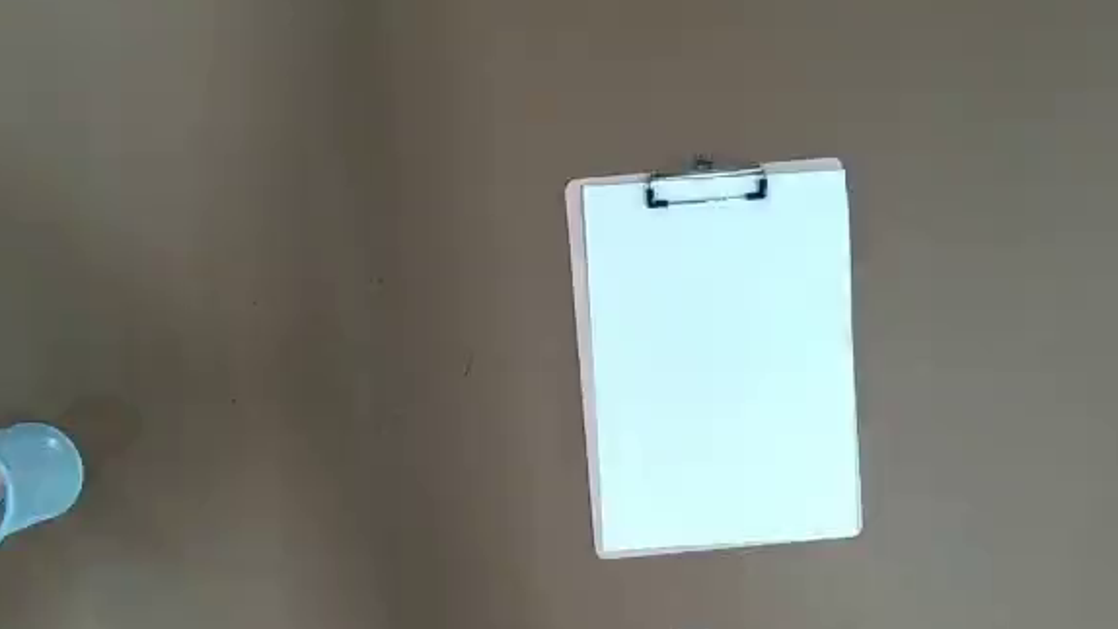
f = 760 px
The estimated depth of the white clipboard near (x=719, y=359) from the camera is 0.61 m.
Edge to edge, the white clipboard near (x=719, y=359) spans 0.22 m.
